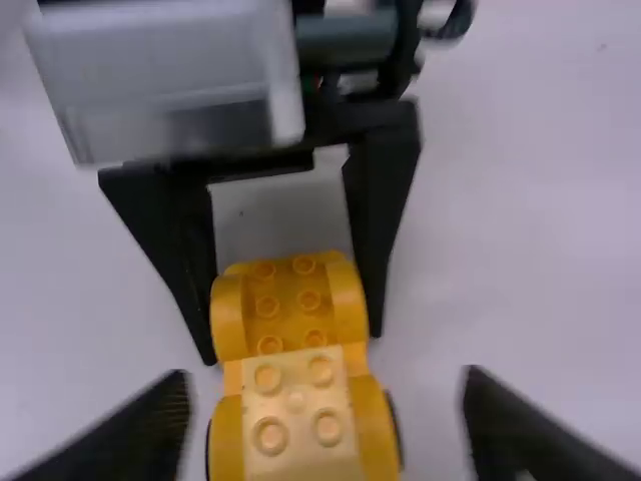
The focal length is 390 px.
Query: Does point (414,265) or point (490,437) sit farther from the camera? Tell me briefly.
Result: From the camera's viewpoint, the farther of point (414,265) and point (490,437) is point (414,265).
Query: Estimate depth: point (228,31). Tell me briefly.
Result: Looking through the camera, point (228,31) is about 6.1cm away.
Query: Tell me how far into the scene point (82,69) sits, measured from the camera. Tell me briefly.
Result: Along the camera's viewing axis, point (82,69) is 6.2cm out.
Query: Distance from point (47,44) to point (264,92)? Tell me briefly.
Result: Measured in 3D, the distance from point (264,92) to point (47,44) is 3.4cm.
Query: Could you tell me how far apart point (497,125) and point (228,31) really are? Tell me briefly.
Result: The distance separating point (497,125) and point (228,31) is roughly 21.7cm.
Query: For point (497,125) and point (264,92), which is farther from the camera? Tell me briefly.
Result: Seen from the camera, of point (497,125) and point (264,92) the further one is point (497,125).
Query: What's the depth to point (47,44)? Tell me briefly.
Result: The distance between the lens and point (47,44) is 6.1cm.
